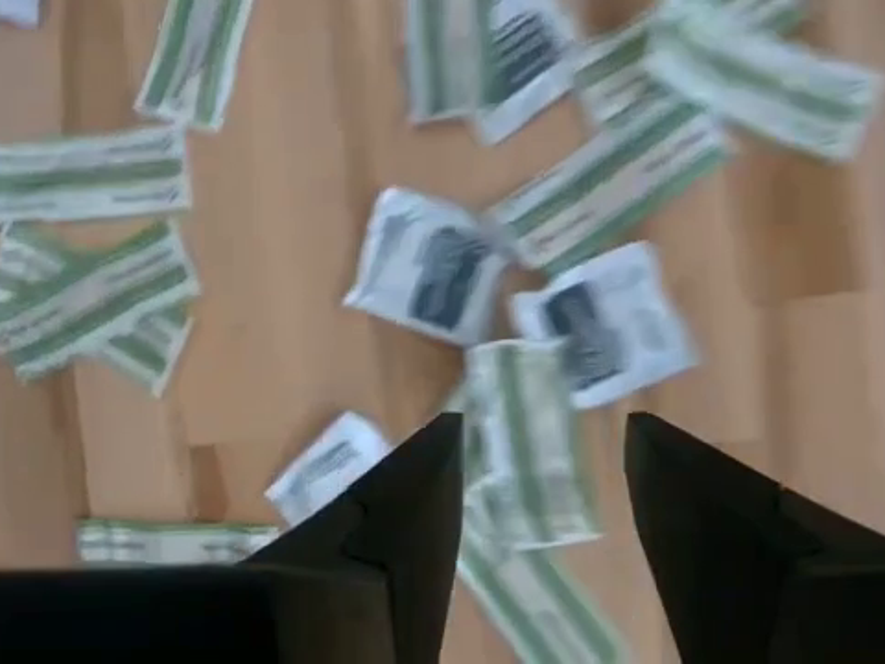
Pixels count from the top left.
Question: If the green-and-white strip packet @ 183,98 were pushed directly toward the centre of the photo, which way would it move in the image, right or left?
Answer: right

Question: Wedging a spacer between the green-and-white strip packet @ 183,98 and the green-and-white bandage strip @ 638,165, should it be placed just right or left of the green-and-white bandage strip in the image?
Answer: left

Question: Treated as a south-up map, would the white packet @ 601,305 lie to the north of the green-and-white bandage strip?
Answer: yes

